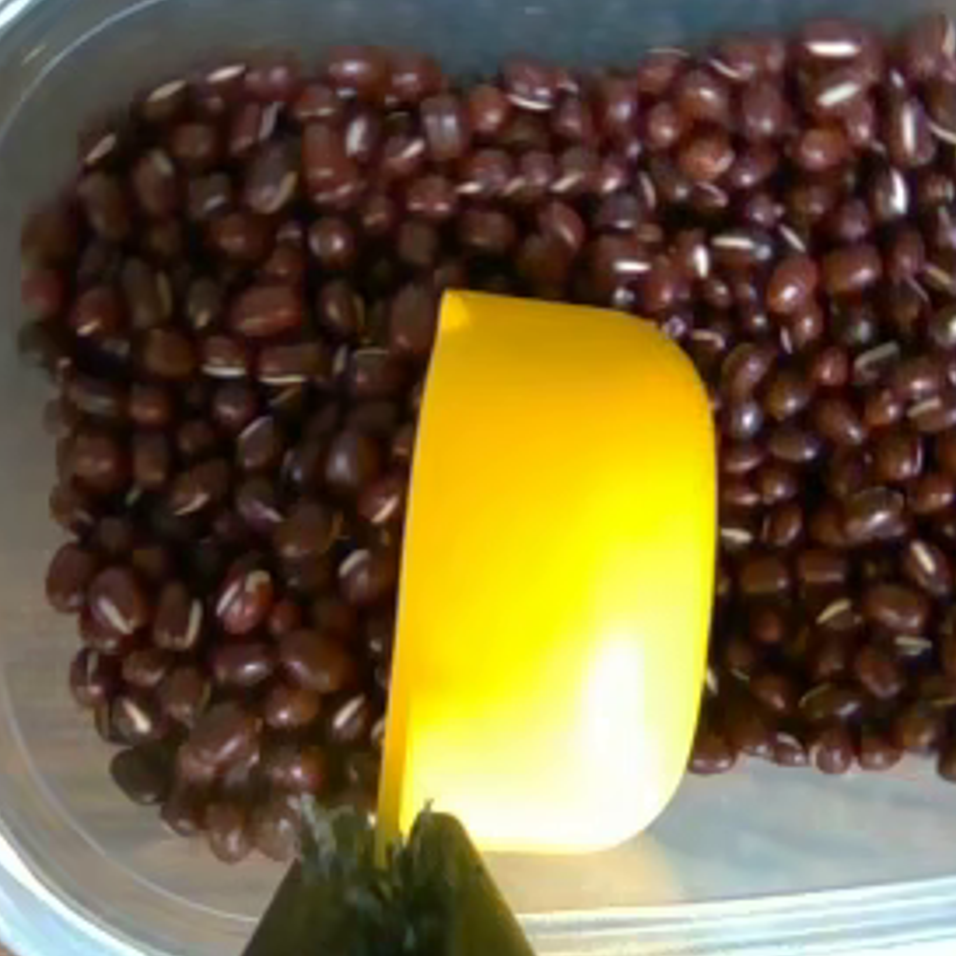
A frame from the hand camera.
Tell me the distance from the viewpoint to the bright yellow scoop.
Around 108 mm.
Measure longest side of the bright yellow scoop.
Maybe 57 mm.
